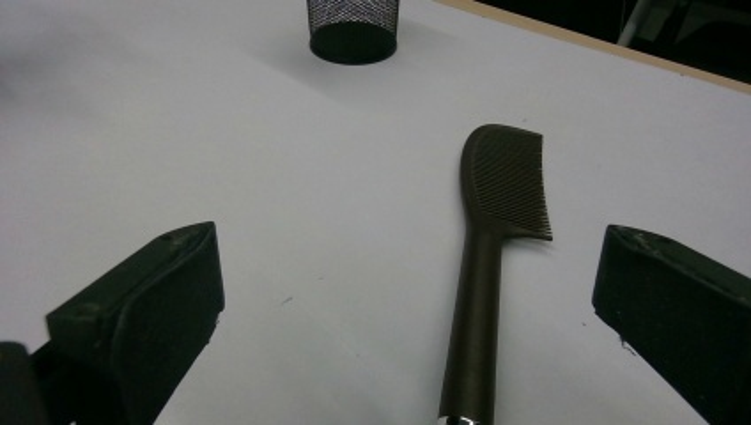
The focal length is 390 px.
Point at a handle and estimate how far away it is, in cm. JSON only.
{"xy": [468, 395], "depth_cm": 14.0}
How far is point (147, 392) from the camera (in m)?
0.061
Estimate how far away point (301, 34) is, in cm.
38.2
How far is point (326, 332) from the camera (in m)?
0.169
